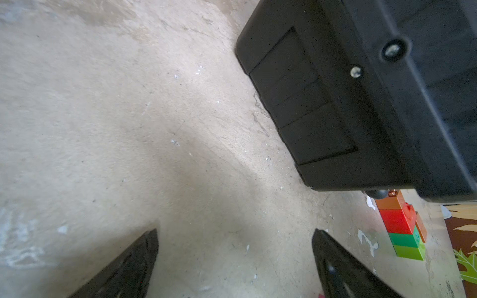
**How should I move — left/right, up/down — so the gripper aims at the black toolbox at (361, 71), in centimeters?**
8.1 to the right and 7.9 up

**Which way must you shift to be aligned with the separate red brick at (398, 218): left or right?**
right

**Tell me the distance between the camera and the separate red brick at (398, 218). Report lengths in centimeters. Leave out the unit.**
27.0

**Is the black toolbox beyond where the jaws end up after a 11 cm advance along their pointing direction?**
no

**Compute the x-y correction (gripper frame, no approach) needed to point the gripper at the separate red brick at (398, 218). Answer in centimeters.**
26.1 to the right and 13.2 down

